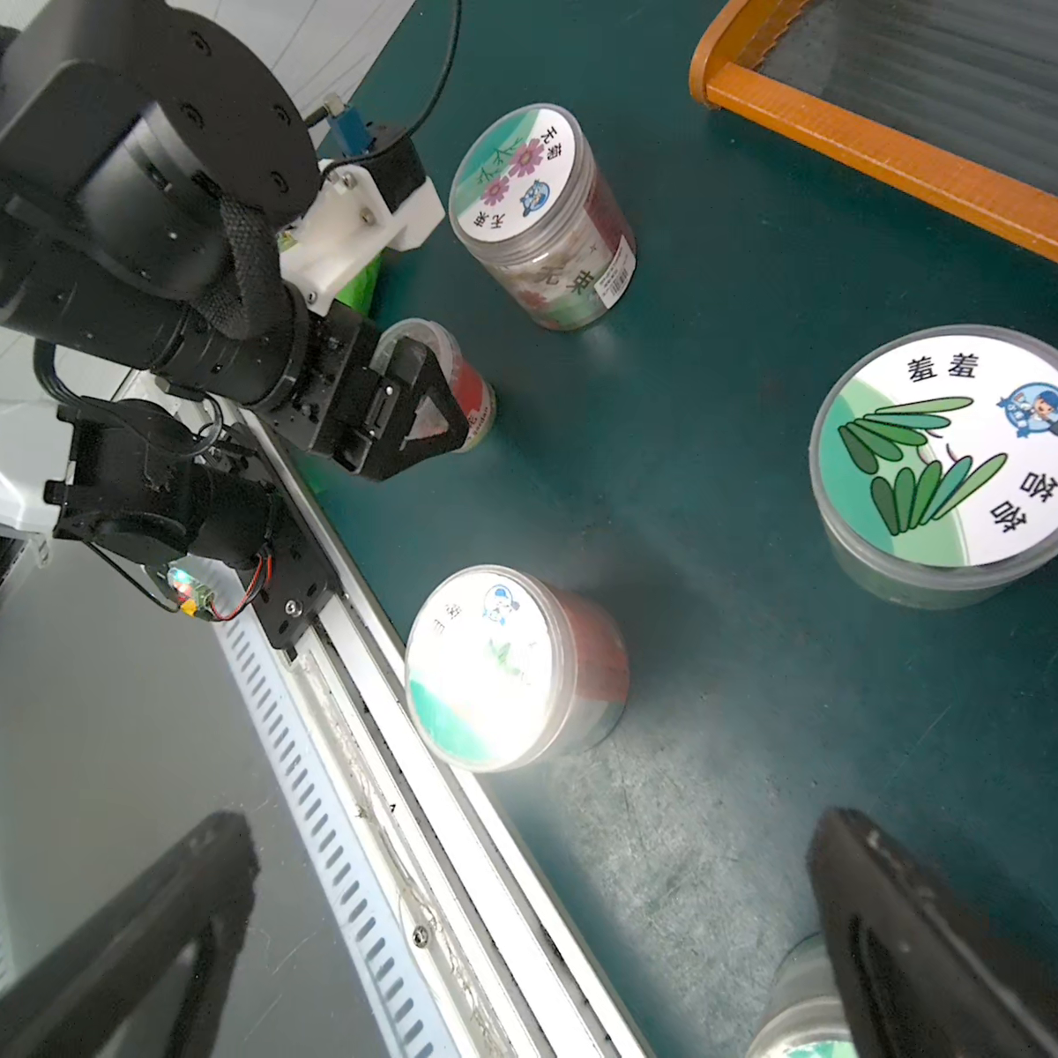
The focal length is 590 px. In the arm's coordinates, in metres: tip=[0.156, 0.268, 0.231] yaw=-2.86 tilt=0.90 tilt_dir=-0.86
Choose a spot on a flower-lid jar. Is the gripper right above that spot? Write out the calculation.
Flower-lid jar: pixel (535, 210)
Where the gripper would land: (745, 777)
Offset right in the picture ~ -0.060 m
Offset up in the picture ~ 0.257 m
Picture right, in the arm's axes = (cos(yaw), sin(yaw)) = (cos(-2.86), sin(-2.86)) = (-0.961, -0.278)
Picture up, in the arm's axes = (-sin(yaw), cos(yaw)) = (0.278, -0.961)
Move = offset right * picture right + offset up * picture up = -0.060 * (-0.961, -0.278) + 0.257 * (0.278, -0.961) = (0.129, -0.230) m
Target = tip + move = (0.156, 0.268) + (0.129, -0.230) = (0.285, 0.038) m
Length of the move = sqrt(0.129**2 + (-0.230)**2) = 0.264 m
Lined up (within 0.02 m)? 0.264 >= 0.02, so no
